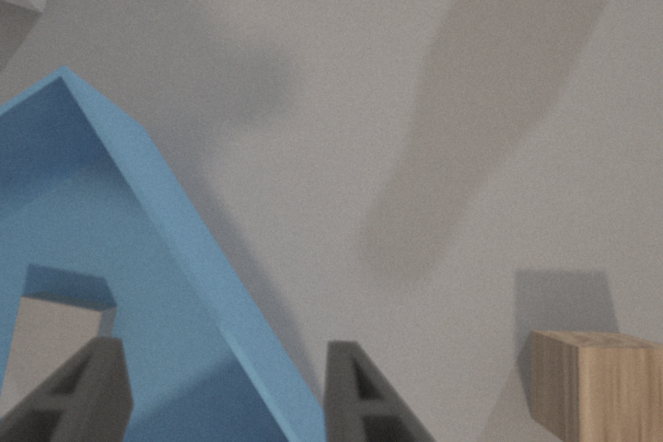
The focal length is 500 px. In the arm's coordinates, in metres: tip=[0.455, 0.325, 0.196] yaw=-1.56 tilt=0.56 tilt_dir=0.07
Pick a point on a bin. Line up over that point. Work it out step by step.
Bin: pixel (80, 242)
Spot straight below the gripper: (265, 306)
Gap right in the image ≈ -0.077 m
Gap up in the image ≈ 0.025 m
Image right, in the arm's axes = (cos(yaw), sin(yaw)) = (cos(-1.56), sin(-1.56)) = (0.011, -1.000)
Image up, in the arm's axes = (-sin(yaw), cos(yaw)) = (1.000, 0.011)
Move = gap right * image right + gap up * image up = -0.077 * (0.011, -1.000) + 0.025 * (1.000, 0.011) = (0.024, 0.077) m
Goal = tip + move = (0.455, 0.325) + (0.024, 0.077) = (0.479, 0.402) m
Distance to move = sqrt(0.024^2 + 0.077^2) = 0.081 m
Lined up to begin with (within 0.02 m)? 0.081 >= 0.02, so no
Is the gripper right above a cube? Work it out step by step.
Cube: pixel (599, 386)
Spot straight below the gripper: (265, 306)
Gap right in the image ≈ 0.112 m
Gap up in the image ≈ -0.019 m
Image right, in the arm's axes = (cos(yaw), sin(yaw)) = (cos(-1.56), sin(-1.56)) = (0.011, -1.000)
Image up, in the arm's axes = (-sin(yaw), cos(yaw)) = (1.000, 0.011)
Move = gap right * image right + gap up * image up = 0.112 * (0.011, -1.000) + (-0.019) * (1.000, 0.011) = (-0.018, -0.112) m
Goal = tip + move = (0.455, 0.325) + (-0.018, -0.112) = (0.437, 0.213) m
Distance to move = sqrt((-0.018)^2 + (-0.112)^2) = 0.113 m
Lined up (within 0.02 m)? 0.113 >= 0.02, so no
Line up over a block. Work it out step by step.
Block: pixel (48, 340)
Spot straight below the gripper: (265, 306)
Gap right in the image ≈ -0.080 m
Gap up in the image ≈ -0.012 m
Image right, in the arm's axes = (cos(yaw), sin(yaw)) = (cos(-1.56), sin(-1.56)) = (0.011, -1.000)
Image up, in the arm's axes = (-sin(yaw), cos(yaw)) = (1.000, 0.011)
Move = gap right * image right + gap up * image up = -0.080 * (0.011, -1.000) + (-0.012) * (1.000, 0.011) = (-0.013, 0.080) m
Goal = tip + move = (0.455, 0.325) + (-0.013, 0.080) = (0.442, 0.405) m
Distance to move = sqrt((-0.013)^2 + 0.080^2) = 0.081 m
Lined up to begin with (within 0.02 m)? 0.081 >= 0.02, so no
